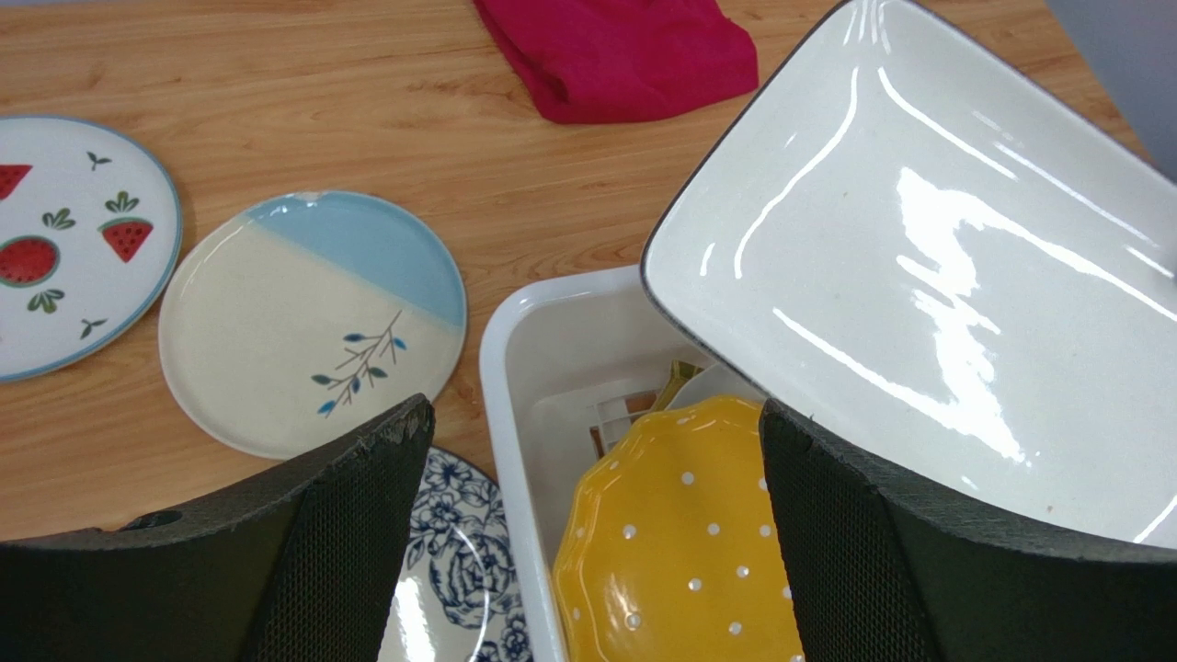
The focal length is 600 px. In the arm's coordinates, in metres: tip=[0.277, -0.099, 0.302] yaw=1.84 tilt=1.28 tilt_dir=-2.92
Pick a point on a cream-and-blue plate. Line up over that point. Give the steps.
Cream-and-blue plate: at (311, 339)
Where the gripper would land: (533, 522)
Error right in the picture ≈ -0.165 m
Error up in the picture ≈ 0.122 m
Picture right, in the arm's axes = (cos(yaw), sin(yaw)) = (cos(1.84), sin(1.84)) = (-0.266, 0.964)
Picture up, in the arm's axes = (-sin(yaw), cos(yaw)) = (-0.964, -0.266)
Move = error right × picture right + error up × picture up = -0.165 × (-0.266, 0.964) + 0.122 × (-0.964, -0.266) = (-0.074, -0.192) m
Goal = tip + move = (0.277, -0.099) + (-0.074, -0.192) = (0.203, -0.291) m
Distance to move = √((-0.074)² + (-0.192)²) = 0.206 m
Lined up to begin with (within 0.02 m)? 0.206 ≥ 0.02, so no
